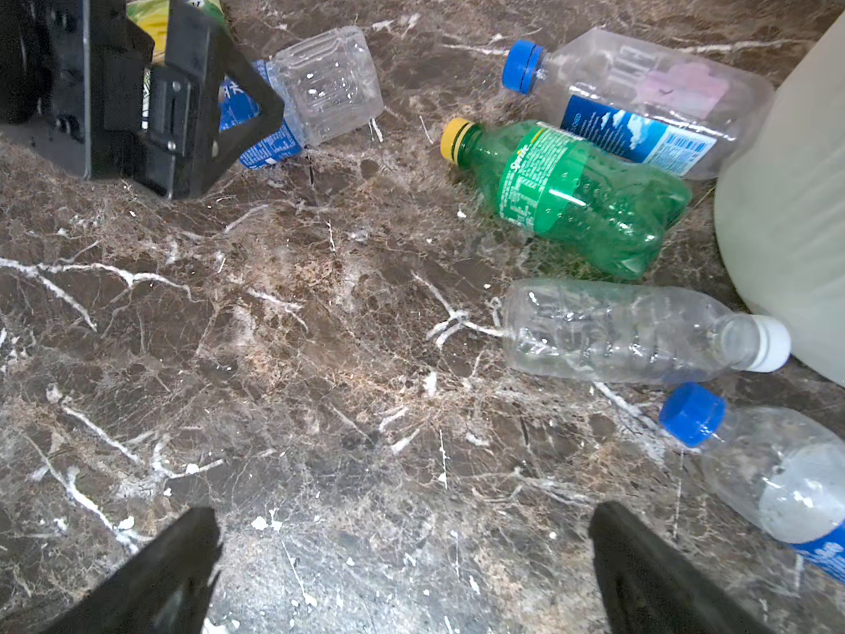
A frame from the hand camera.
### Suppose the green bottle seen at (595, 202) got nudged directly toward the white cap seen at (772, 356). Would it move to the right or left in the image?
right

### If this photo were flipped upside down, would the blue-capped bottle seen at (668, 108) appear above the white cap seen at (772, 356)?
no

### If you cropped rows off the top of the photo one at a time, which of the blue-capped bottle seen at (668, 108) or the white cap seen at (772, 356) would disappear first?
the blue-capped bottle

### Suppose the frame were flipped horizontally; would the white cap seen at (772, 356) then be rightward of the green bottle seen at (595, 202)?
no

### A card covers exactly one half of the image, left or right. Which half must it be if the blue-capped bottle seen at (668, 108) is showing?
left

